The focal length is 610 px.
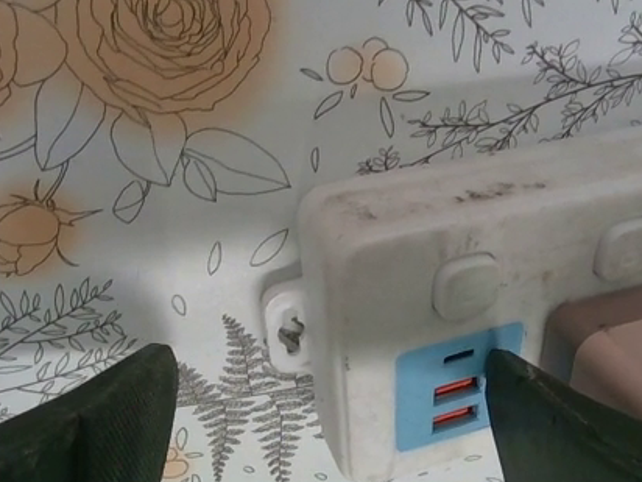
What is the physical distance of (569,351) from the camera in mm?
142

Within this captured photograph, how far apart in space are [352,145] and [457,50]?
0.03 metres

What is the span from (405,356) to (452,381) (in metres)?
0.02

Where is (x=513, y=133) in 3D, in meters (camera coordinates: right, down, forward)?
(0.049, -0.027, 0.156)

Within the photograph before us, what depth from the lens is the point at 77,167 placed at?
0.424ft

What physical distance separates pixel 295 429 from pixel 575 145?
0.11m

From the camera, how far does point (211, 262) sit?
14.9 centimetres

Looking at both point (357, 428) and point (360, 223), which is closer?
point (360, 223)

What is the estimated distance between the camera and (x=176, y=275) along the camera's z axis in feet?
0.48

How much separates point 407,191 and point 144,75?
0.06 meters

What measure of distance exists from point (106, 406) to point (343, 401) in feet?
0.19

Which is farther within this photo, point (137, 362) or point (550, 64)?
point (550, 64)

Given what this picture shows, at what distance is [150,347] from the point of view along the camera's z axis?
0.14 metres

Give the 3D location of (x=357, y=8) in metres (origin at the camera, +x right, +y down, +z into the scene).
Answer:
(0.008, -0.048, 0.131)

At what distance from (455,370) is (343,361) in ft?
0.10

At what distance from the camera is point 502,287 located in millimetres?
138

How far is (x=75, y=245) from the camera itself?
13.7 centimetres

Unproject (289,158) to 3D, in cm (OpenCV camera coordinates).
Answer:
(-0.7, -1.9, 14.2)

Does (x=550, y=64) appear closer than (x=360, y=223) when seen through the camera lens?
No

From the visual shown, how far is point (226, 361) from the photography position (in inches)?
6.45

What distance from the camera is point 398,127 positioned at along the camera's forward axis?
0.479 feet
